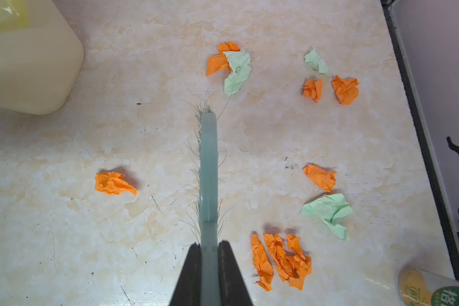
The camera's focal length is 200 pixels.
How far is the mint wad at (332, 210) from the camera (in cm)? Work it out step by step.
True size ≈ 5.8 cm
Edge pixels: (324, 223), (343, 195)
Size in the image = sqrt((343 - 324)^2 + (223 - 195)^2) = 34 px
Distance = focal length * true size / size in the image = 200 * 5.8 / 34 = 34.1 cm
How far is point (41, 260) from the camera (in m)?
0.345
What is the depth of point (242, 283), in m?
0.068
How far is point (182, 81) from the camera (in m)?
0.436
